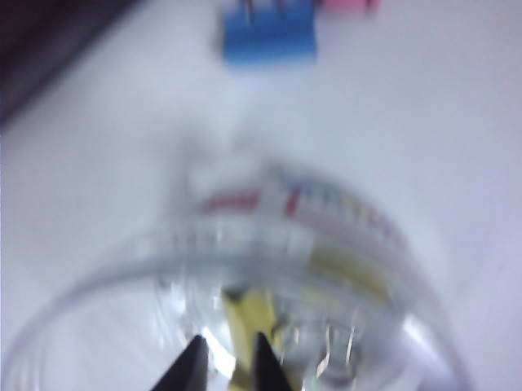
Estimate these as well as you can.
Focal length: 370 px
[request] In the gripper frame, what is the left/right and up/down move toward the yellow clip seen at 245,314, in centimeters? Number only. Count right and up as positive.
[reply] (0.1, -2.0)
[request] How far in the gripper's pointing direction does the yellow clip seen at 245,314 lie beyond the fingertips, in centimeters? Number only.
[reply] 2.9
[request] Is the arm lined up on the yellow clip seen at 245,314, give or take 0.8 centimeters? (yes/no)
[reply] No.
